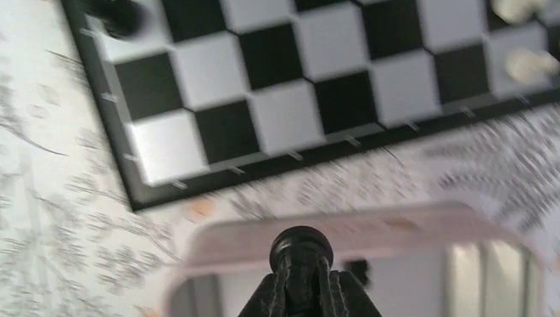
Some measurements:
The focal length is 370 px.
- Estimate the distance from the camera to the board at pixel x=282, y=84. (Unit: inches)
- approximately 7.4 in
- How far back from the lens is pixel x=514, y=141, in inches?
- approximately 8.3 in
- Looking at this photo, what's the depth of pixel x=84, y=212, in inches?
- approximately 8.5 in
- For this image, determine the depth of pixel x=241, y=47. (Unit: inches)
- approximately 7.3 in
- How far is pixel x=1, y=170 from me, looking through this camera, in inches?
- approximately 8.3 in
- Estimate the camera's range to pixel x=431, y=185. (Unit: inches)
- approximately 8.4 in
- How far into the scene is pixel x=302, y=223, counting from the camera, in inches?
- approximately 8.5 in
